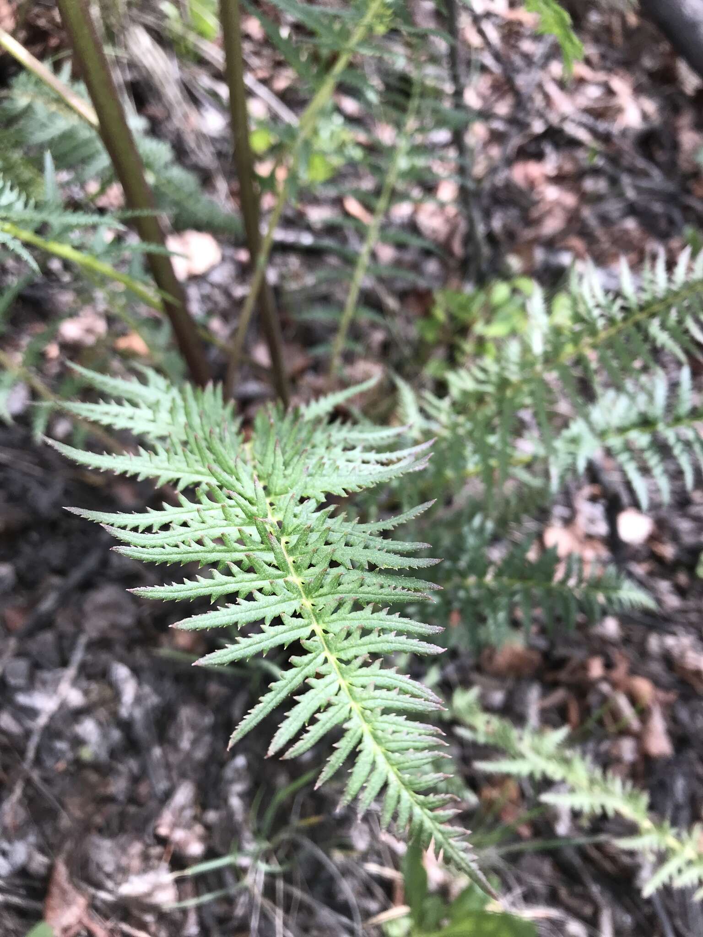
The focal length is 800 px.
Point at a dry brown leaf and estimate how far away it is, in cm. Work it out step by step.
Pixel: (511, 660)
Edge pixels: (481, 660), (541, 660)
Size in pixels = 541 - 481 = 60 px
True size ≈ 2.7 cm
Distance from the camera = focal length · true size / size in pixels = 800 · 2.7 / 60 = 36.0 cm
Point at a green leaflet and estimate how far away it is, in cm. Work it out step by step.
Pixel: (293, 579)
Edge pixels: (150, 373), (483, 883)
Size in pixels = √((483 - 150)² + (883 - 373)²) = 609 px
True size ≈ 15.3 cm
Distance from the camera = focal length · true size / size in pixels = 800 · 15.3 / 609 = 20.1 cm
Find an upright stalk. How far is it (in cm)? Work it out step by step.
Pixel: (374, 232)
Edge pixels: (329, 373), (416, 81)
Size in pixels = √((416 - 329)² + (373 - 81)²) = 305 px
True size ≈ 13.1 cm
Distance from the camera = focal length · true size / size in pixels = 800 · 13.1 / 305 = 34.4 cm
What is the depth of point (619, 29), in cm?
44.5
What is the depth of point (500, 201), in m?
0.44
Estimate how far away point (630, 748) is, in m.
0.36
